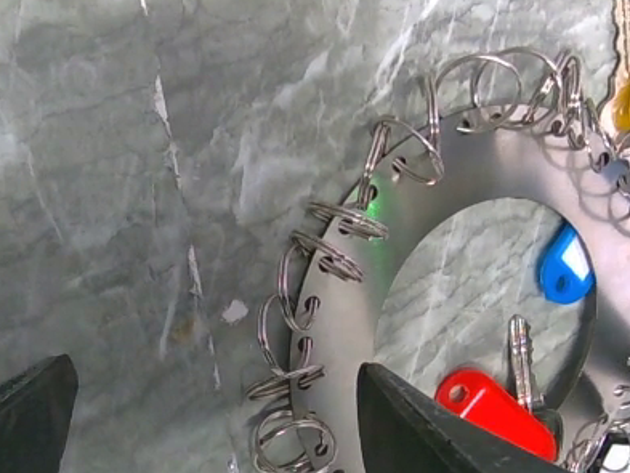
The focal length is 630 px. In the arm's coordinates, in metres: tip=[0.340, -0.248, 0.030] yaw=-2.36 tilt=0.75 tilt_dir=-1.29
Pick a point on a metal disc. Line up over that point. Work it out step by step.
Metal disc: at (533, 164)
Going straight down, the gripper lands at: (188, 350)
Gap right in the image ≈ 0.109 m
Gap up in the image ≈ 0.048 m
Image right, in the arm's axes = (cos(yaw), sin(yaw)) = (cos(-2.36), sin(-2.36)) = (-0.710, -0.704)
Image up, in the arm's axes = (-sin(yaw), cos(yaw)) = (0.704, -0.710)
Move = gap right * image right + gap up * image up = 0.109 * (-0.710, -0.704) + 0.048 * (0.704, -0.710) = (-0.044, -0.111) m
Goal = tip + move = (0.340, -0.248) + (-0.044, -0.111) = (0.296, -0.359) m
Length of the move = sqrt((-0.044)^2 + (-0.111)^2) = 0.119 m
Lined up before moving (within 0.02 m)? 0.119 >= 0.02, so no
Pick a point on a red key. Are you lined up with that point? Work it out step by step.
Red key: at (468, 390)
Going straight down, the gripper lands at: (188, 350)
Gap right in the image ≈ 0.093 m
Gap up in the image ≈ -0.023 m
Image right, in the arm's axes = (cos(yaw), sin(yaw)) = (cos(-2.36), sin(-2.36)) = (-0.710, -0.704)
Image up, in the arm's axes = (-sin(yaw), cos(yaw)) = (0.704, -0.710)
Move = gap right * image right + gap up * image up = 0.093 * (-0.710, -0.704) + (-0.023) * (0.704, -0.710) = (-0.082, -0.049) m
Goal = tip + move = (0.340, -0.248) + (-0.082, -0.049) = (0.258, -0.297) m
Length of the move = sqrt((-0.082)^2 + (-0.049)^2) = 0.096 m
Lined up (within 0.02 m)? 0.096 >= 0.02, so no
